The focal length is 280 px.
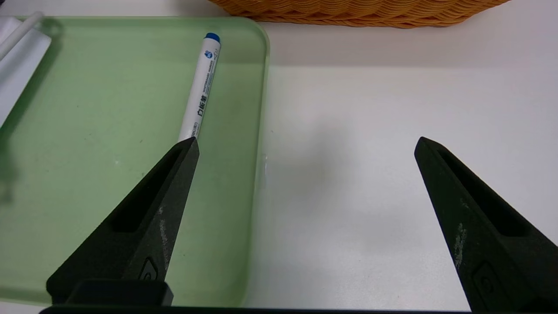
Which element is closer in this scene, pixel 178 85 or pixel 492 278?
pixel 492 278

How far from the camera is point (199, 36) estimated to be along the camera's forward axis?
291 millimetres

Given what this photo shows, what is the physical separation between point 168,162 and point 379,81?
0.222 meters

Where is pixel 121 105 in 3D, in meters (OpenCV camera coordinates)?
(-0.158, -0.055, 0.281)

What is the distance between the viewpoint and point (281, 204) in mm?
246

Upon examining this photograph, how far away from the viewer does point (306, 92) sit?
26.9cm

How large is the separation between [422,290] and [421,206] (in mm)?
66

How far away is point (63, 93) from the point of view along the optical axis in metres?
0.289

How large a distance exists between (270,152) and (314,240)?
8.5 centimetres

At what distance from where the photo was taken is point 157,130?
0.271 meters

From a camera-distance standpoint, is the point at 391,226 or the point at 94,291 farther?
the point at 391,226

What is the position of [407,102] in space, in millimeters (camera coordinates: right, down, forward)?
(115, -53, 258)

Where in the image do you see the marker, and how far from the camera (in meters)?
[198, 94], 0.256 meters

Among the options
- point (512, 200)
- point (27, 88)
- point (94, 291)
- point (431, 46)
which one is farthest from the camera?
point (27, 88)

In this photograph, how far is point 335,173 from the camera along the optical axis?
249 millimetres

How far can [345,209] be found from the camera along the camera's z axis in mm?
241

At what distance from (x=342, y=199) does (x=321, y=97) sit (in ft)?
0.315

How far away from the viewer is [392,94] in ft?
0.858
